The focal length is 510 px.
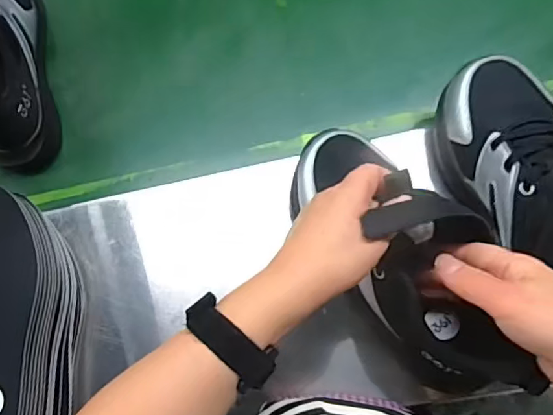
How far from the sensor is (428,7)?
1.804 ft

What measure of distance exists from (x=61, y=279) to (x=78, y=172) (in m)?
0.14

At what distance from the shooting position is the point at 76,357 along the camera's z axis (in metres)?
0.43

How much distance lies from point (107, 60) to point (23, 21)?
0.09m

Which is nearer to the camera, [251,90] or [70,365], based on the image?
[70,365]

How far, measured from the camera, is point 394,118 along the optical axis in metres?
0.53

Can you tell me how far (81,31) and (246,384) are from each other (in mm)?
415

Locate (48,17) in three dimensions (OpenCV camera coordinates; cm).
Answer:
(-24.2, -19.8, 53.2)

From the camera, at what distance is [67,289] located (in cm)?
40.7

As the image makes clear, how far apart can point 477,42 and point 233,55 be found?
22.2cm

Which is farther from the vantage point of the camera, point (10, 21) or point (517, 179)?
point (10, 21)

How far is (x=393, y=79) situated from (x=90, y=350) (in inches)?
15.24

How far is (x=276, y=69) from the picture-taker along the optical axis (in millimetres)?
542

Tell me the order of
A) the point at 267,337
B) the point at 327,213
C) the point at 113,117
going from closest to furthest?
the point at 267,337
the point at 327,213
the point at 113,117

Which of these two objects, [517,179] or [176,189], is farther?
[176,189]

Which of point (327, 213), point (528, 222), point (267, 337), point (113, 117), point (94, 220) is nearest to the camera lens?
point (267, 337)

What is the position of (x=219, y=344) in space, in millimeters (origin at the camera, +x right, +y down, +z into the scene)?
(-35, 82, 292)

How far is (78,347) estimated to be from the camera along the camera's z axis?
0.43m

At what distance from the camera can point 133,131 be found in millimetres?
518

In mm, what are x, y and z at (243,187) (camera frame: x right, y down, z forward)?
(-34, -15, 464)

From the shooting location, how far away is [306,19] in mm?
547

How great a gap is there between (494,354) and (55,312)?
0.34m

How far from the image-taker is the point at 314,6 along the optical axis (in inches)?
21.68
